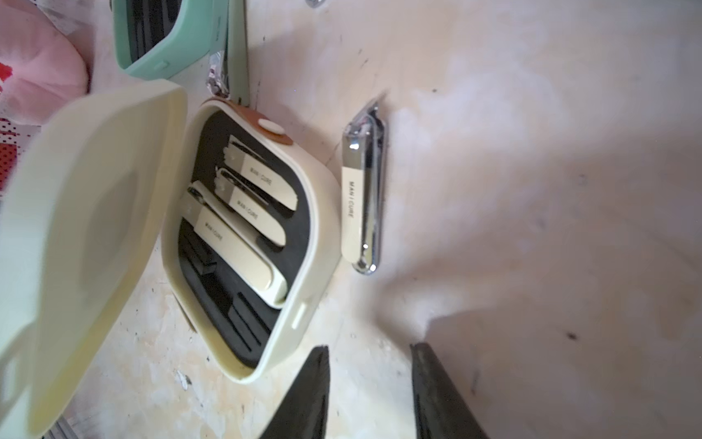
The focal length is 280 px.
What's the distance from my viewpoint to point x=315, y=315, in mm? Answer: 131 millimetres
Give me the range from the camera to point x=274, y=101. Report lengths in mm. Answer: 140 millimetres
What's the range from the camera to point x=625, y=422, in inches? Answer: 2.8 inches
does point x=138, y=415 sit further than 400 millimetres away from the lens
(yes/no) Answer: no
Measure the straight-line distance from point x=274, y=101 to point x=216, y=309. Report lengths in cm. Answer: 10.4 centimetres
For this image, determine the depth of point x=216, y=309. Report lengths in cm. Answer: 14.8 centimetres
